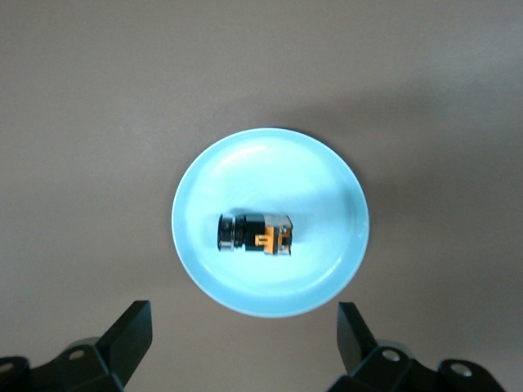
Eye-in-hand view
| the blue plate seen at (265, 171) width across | 18.4cm |
